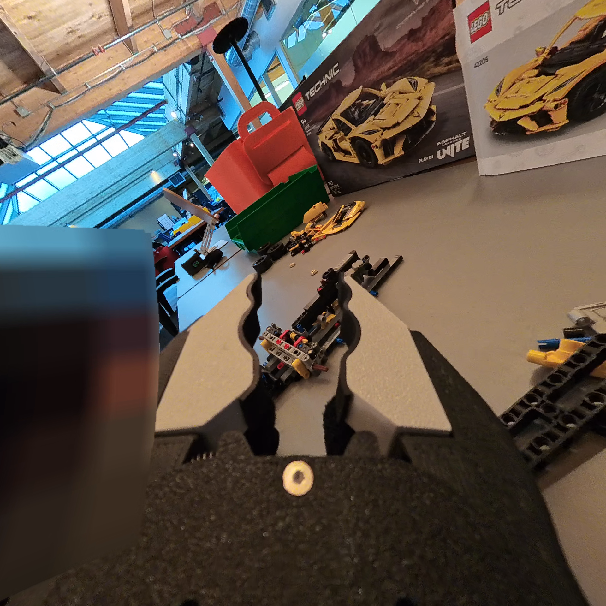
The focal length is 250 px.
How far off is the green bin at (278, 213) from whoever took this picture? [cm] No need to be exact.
68 cm.
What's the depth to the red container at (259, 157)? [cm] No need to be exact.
82 cm.
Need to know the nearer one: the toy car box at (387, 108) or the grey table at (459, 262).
The grey table.
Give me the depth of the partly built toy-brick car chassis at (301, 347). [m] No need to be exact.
0.25 m.
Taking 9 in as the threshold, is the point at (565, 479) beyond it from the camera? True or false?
False.
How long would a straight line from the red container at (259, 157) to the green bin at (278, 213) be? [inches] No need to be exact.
11 in.
